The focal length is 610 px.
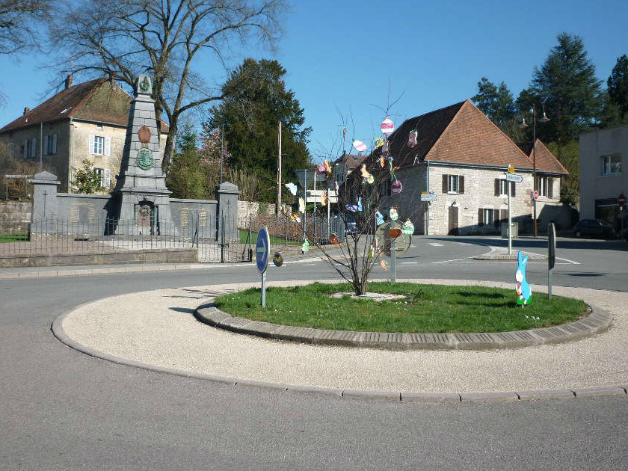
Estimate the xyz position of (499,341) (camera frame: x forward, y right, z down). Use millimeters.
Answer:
(6691, 2011, 1145)

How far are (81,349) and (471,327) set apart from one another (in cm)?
445

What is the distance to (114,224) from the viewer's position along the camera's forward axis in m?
26.9

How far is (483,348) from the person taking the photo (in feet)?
21.8

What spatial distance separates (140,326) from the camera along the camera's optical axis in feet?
26.5

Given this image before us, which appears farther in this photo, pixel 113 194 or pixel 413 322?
pixel 113 194

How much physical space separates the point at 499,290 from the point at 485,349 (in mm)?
4506

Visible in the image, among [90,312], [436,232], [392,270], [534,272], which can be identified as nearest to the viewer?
[90,312]

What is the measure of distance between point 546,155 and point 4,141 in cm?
4935

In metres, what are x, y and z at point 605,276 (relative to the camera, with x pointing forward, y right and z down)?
(15.40, 7.25, 1.03)

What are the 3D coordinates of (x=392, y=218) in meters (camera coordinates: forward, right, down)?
(10.19, 1.31, -0.28)

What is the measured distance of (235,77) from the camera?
3642 cm

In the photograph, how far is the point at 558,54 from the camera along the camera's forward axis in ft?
261

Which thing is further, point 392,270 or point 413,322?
point 392,270

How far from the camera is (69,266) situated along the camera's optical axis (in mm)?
18039

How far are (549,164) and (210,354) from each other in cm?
5443

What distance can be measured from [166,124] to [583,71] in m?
55.7

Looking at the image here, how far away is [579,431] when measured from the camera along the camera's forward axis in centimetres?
428

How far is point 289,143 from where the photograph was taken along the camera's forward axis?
2307 inches

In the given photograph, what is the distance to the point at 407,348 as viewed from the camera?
6.62 meters

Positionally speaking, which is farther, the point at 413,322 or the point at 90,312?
the point at 90,312

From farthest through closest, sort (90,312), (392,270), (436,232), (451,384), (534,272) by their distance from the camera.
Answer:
(436,232), (534,272), (392,270), (90,312), (451,384)

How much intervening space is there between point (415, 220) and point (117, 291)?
39.8m
